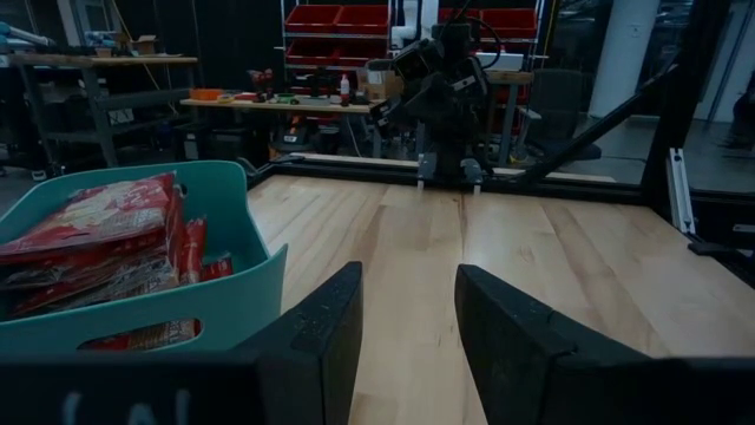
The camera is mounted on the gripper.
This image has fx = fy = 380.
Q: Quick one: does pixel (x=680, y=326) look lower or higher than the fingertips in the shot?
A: lower
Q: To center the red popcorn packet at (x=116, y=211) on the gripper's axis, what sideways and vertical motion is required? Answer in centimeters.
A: left by 21.4 cm, down by 4.1 cm
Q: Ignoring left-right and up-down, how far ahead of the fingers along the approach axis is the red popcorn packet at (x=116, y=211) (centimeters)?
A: ~17.7 cm
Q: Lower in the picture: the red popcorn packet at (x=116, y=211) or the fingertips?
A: the fingertips
